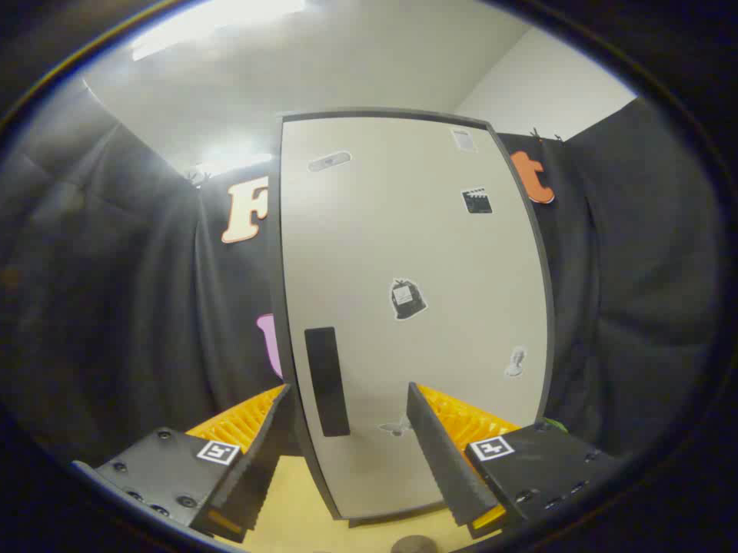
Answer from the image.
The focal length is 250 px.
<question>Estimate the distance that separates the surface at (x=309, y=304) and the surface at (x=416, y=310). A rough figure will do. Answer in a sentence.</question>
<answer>The distance separating the surface at (x=309, y=304) and the surface at (x=416, y=310) is roughly 11 cm.</answer>
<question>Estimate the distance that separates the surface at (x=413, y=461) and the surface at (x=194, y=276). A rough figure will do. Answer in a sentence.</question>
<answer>The distance separating the surface at (x=413, y=461) and the surface at (x=194, y=276) is roughly 99 cm.</answer>
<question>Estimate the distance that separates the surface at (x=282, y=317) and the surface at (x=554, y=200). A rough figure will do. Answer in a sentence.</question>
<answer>The distance separating the surface at (x=282, y=317) and the surface at (x=554, y=200) is roughly 106 cm.</answer>
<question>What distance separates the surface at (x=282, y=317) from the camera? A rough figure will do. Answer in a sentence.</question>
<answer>The surface at (x=282, y=317) is at a depth of 25 cm.</answer>
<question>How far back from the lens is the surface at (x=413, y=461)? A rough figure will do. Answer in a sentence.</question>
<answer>The image puts the surface at (x=413, y=461) at a depth of 23 cm.</answer>
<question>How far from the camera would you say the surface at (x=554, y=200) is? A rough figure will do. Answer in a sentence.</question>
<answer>From where the picture was taken, the surface at (x=554, y=200) is about 76 cm away.</answer>
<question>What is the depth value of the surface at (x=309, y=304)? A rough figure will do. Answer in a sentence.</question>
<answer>The camera depth at the surface at (x=309, y=304) is 25 cm.</answer>
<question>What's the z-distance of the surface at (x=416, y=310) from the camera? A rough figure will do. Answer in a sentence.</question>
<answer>From the lens, the surface at (x=416, y=310) is about 27 cm away.</answer>
